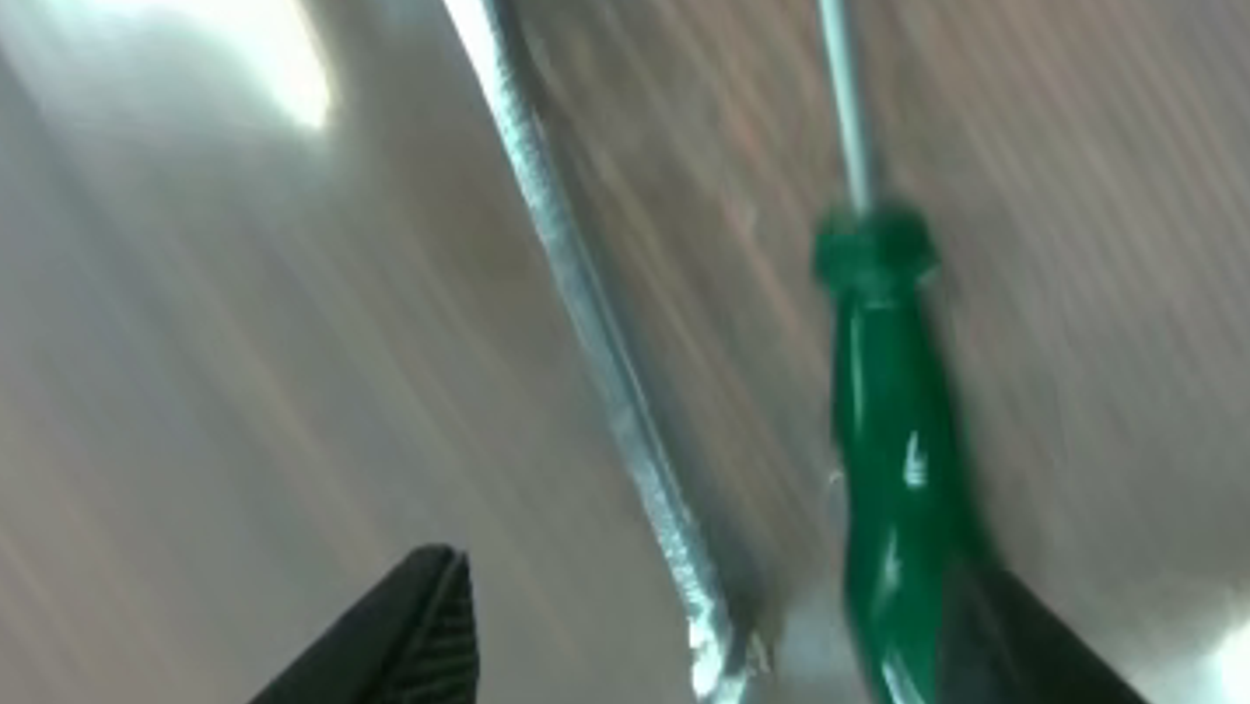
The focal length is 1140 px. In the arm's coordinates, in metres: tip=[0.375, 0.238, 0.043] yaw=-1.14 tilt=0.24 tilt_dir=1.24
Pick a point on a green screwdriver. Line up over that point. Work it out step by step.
Green screwdriver: at (915, 527)
Where the gripper would land: (784, 342)
Gap right in the picture ≈ 0.019 m
Gap up in the picture ≈ -0.020 m
Picture right, in the arm's axes = (cos(yaw), sin(yaw)) = (cos(-1.14), sin(-1.14)) = (0.418, -0.909)
Picture up, in the arm's axes = (-sin(yaw), cos(yaw)) = (0.909, 0.418)
Move = gap right × picture right + gap up × picture up = 0.019 × (0.418, -0.909) + (-0.020) × (0.909, 0.418) = (-0.010, -0.026) m
Goal = tip + move = (0.375, 0.238) + (-0.010, -0.026) = (0.365, 0.212) m
Length of the move = √((-0.010)² + (-0.026)²) = 0.028 m
Lined up before moving (within 0.02 m)? 0.028 ≥ 0.02, so no
